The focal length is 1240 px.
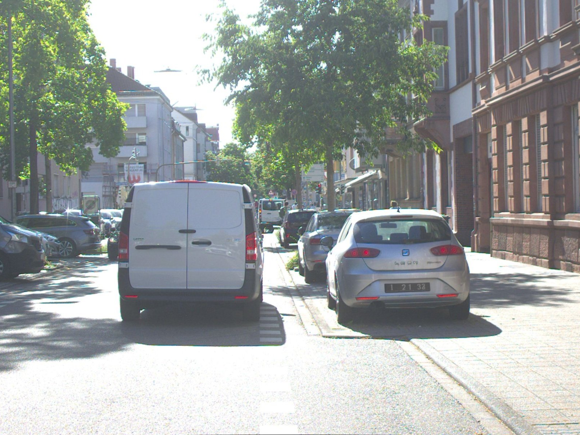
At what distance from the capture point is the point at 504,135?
32.9 m

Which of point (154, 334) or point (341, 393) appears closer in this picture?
point (341, 393)

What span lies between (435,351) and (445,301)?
2728 millimetres

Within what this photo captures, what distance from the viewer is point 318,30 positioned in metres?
29.6

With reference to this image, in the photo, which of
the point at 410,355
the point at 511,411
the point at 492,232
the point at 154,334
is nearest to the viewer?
the point at 511,411

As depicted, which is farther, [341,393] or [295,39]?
[295,39]

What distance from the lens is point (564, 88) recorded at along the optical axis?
27.0 meters

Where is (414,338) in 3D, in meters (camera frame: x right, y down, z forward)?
(1.45, 1.40, 14.46)

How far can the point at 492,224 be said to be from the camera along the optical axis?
35.9 m

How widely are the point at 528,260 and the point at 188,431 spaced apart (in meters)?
22.9

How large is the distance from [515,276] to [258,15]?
11.2 m

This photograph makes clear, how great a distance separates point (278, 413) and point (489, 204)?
27.9m

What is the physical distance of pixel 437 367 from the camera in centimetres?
1186

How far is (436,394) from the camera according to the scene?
32.9ft

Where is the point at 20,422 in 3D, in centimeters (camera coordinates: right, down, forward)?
(-189, 142, 869)

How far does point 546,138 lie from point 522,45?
9.96ft

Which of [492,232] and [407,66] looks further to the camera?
[492,232]

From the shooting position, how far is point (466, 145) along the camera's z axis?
4053cm

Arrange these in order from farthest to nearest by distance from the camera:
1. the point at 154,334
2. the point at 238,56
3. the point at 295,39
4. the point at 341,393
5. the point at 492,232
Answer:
1. the point at 492,232
2. the point at 238,56
3. the point at 295,39
4. the point at 154,334
5. the point at 341,393

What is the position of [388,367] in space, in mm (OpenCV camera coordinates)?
(931, 1410, 11748)

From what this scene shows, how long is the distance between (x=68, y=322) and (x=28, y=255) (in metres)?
11.2

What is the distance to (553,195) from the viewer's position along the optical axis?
28.8 metres

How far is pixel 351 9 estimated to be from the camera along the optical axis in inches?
1123
